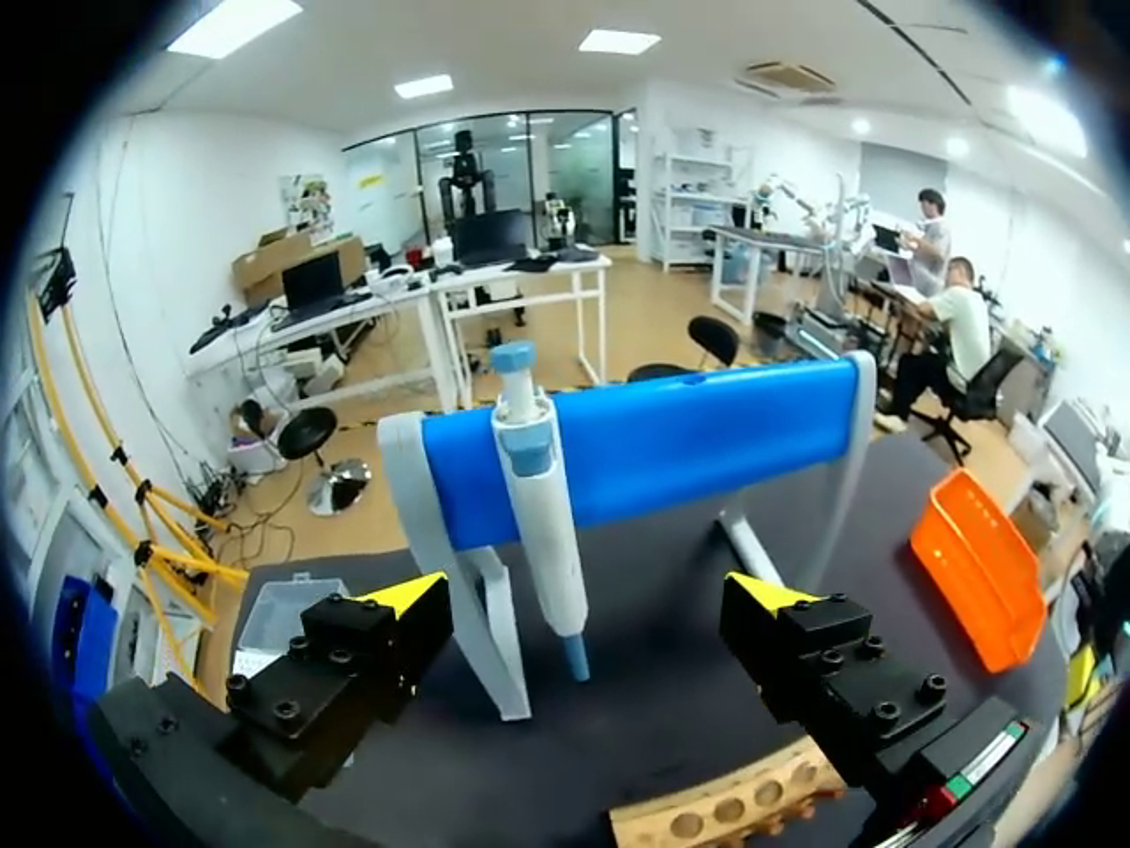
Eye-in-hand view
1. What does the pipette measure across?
0.9 inches
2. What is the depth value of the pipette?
5.8 inches
